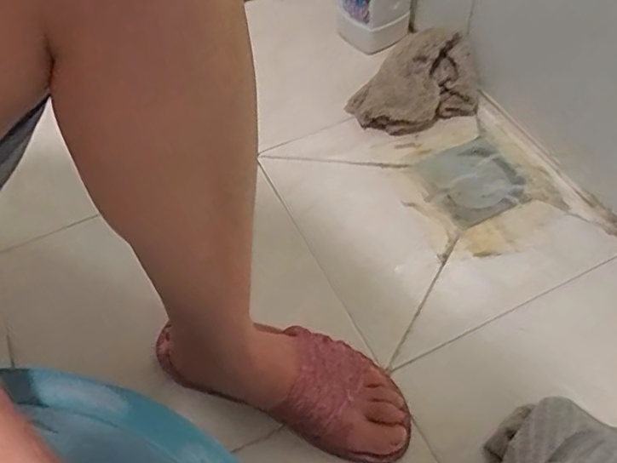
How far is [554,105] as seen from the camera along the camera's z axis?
511 millimetres

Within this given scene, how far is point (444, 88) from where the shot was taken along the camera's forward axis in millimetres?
653

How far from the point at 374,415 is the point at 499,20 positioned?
0.396m

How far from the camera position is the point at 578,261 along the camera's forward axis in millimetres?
547

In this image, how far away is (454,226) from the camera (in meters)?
0.582

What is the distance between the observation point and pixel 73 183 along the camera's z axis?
0.570 m

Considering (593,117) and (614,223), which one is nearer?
(593,117)

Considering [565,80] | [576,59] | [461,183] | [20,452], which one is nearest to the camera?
[20,452]

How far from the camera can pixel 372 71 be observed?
657 mm

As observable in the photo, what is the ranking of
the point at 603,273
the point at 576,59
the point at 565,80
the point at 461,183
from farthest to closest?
the point at 461,183
the point at 603,273
the point at 565,80
the point at 576,59

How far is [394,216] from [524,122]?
0.567 ft

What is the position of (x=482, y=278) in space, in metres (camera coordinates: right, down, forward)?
(0.171, 0.046, 0.551)

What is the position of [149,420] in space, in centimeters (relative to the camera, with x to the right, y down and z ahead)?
(-8.1, 9.6, 28.5)

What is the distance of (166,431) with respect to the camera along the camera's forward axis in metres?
0.282

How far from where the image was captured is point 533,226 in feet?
1.869

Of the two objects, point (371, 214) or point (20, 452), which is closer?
point (20, 452)

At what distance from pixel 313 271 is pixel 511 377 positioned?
21.7 cm

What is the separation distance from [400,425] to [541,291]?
0.196 m

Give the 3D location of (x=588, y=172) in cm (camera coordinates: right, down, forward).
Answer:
(27.2, -5.7, 54.5)

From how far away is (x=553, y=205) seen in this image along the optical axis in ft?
1.895

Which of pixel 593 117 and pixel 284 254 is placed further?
pixel 284 254

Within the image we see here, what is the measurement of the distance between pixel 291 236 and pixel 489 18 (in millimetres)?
303

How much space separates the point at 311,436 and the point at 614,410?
0.844 ft
